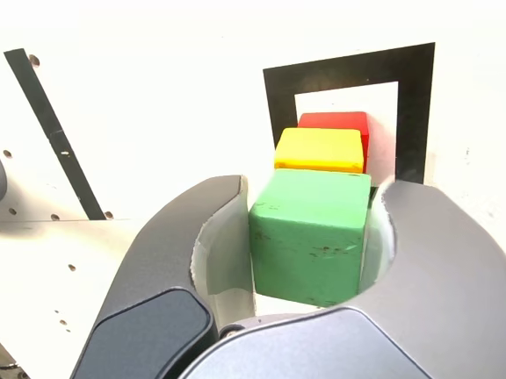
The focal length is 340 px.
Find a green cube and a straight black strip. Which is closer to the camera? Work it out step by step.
Green cube: at (307, 247), depth ~ 11.6 cm
Straight black strip: at (49, 132), depth ~ 28.2 cm
Comparison: 11.6 < 28.2
Answer: green cube
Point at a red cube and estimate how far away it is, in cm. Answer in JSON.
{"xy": [341, 121], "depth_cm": 20.7}
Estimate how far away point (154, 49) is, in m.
0.225
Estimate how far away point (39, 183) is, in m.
0.317
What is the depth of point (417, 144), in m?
0.219
